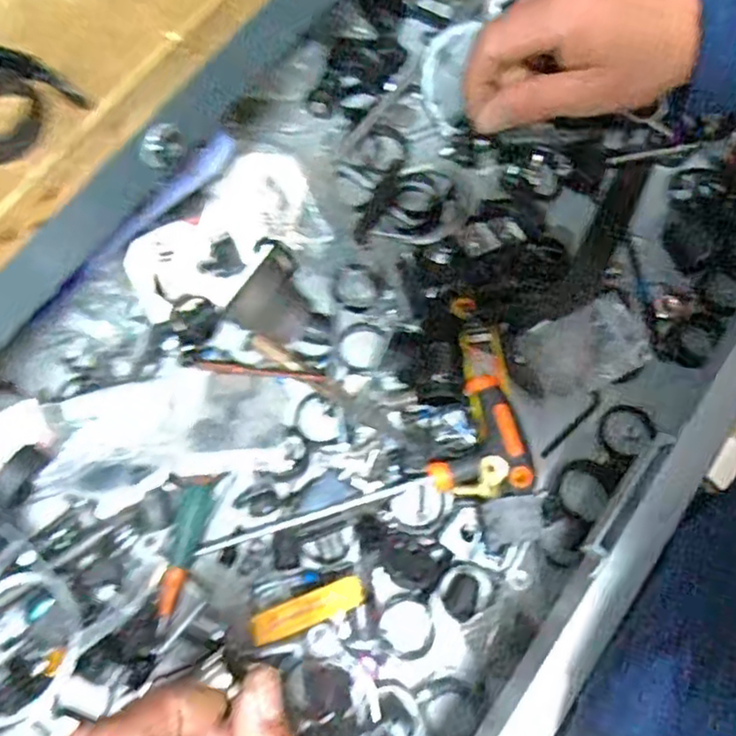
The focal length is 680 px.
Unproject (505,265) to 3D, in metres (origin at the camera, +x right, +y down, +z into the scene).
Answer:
(0.090, -0.067, 0.439)

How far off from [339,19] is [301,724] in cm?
44.6

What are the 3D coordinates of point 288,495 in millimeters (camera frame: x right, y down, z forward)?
(-48, 77, 414)

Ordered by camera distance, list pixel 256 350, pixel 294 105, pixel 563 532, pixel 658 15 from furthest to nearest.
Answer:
pixel 294 105 > pixel 256 350 > pixel 563 532 > pixel 658 15

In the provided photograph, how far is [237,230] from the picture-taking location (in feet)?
1.40

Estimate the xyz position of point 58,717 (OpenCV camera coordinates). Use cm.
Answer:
(-16.9, 19.1, 37.4)

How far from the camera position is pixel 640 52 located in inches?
14.14

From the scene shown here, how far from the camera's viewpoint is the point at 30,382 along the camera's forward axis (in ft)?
1.41

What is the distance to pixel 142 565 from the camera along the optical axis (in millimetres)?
390

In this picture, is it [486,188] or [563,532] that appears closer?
[563,532]

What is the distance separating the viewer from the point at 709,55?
14.73 inches

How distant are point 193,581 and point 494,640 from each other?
175mm

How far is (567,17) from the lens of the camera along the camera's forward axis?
34.9 centimetres

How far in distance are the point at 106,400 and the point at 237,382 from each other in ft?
0.26

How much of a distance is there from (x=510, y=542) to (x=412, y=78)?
0.33 m

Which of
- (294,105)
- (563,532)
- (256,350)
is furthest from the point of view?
(294,105)

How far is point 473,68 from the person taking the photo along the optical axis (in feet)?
1.29

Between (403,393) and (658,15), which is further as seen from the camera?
(403,393)

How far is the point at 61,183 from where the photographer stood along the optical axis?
30.4 cm

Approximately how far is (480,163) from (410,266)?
0.10 metres

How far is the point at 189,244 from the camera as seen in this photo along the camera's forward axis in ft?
1.36

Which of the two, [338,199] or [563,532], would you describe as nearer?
[563,532]

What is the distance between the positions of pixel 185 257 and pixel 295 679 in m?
0.26
